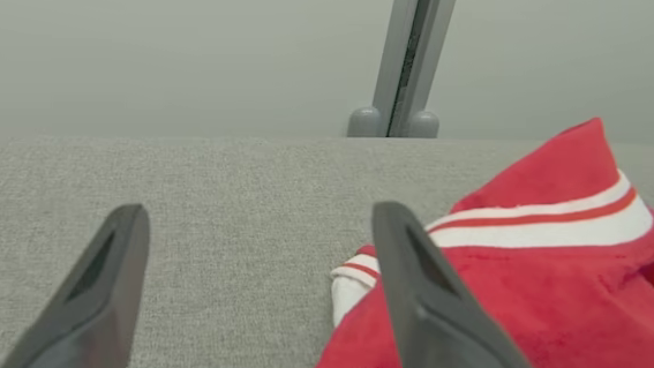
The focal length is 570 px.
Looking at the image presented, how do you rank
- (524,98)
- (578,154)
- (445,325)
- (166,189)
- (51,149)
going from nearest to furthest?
(445,325), (578,154), (166,189), (51,149), (524,98)

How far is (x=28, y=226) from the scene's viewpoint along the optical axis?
25.6 cm

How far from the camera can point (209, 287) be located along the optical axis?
235 millimetres

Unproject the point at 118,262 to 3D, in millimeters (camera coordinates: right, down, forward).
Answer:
(-33, 13, 87)

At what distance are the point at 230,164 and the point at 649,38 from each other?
635mm

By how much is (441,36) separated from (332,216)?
0.46 metres

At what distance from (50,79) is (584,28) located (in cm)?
64.2

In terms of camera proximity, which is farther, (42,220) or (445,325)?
(42,220)

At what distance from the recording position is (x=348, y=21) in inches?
26.19

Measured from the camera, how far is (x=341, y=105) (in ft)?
2.38

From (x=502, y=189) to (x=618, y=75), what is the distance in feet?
2.21

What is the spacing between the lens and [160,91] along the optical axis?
665mm

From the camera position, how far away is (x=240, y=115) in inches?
27.72

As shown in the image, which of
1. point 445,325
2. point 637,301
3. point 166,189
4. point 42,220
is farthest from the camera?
point 166,189

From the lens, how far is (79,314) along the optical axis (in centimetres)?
7.6

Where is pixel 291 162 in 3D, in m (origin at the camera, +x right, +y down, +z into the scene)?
(-0.022, -0.013, 0.349)

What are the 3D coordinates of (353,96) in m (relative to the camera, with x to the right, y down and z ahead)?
(0.034, -0.110, 0.721)

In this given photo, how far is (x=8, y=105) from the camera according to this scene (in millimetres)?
634

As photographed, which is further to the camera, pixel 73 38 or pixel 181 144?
pixel 73 38

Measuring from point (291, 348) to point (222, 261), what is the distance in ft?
0.19

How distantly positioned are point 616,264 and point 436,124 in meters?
0.60

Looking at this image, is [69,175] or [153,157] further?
[153,157]

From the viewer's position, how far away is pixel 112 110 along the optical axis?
66.6 centimetres
